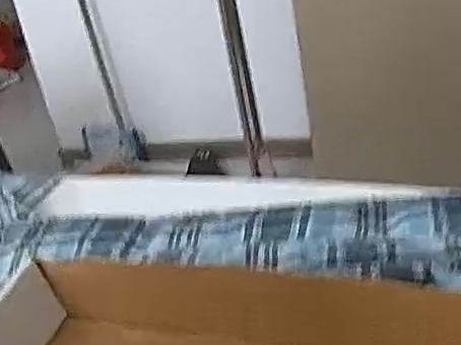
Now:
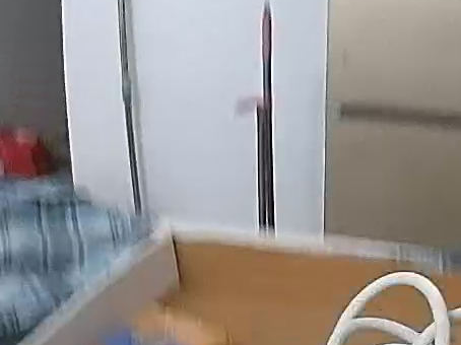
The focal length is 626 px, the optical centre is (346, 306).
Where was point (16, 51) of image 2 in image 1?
out of view
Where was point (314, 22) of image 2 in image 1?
out of view
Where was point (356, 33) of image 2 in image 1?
out of view
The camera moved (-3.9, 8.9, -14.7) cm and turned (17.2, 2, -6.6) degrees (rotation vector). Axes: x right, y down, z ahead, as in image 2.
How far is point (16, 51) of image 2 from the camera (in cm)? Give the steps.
In image 1: out of view, so can't triangulate
Estimated depth ≈ 293.1 cm
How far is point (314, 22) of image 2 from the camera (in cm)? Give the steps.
In image 1: out of view, so can't triangulate
Estimated depth ≈ 151.1 cm
